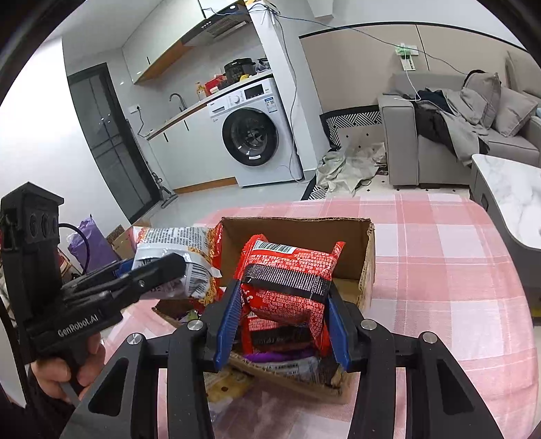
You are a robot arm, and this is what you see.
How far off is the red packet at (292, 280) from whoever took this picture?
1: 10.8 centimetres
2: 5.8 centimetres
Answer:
1
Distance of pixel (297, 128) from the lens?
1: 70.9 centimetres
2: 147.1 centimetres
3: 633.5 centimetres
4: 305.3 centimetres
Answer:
2
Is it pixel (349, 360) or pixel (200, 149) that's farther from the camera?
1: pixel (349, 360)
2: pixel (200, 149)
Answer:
2
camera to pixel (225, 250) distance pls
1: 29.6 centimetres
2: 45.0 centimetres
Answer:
1
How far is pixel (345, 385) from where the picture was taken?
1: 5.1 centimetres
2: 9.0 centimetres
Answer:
2
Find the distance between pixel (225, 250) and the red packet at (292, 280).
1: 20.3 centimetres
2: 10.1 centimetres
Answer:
1
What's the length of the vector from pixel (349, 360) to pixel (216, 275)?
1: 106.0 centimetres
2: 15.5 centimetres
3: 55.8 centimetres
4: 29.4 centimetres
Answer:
2
